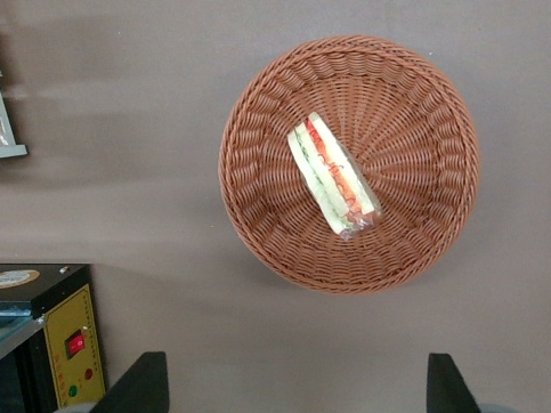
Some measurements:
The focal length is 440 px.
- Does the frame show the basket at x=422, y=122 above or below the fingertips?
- Above
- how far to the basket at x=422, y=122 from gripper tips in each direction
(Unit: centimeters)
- Right by 11.9 centimeters, then up by 10.4 centimeters, then forward by 37.9 centimeters
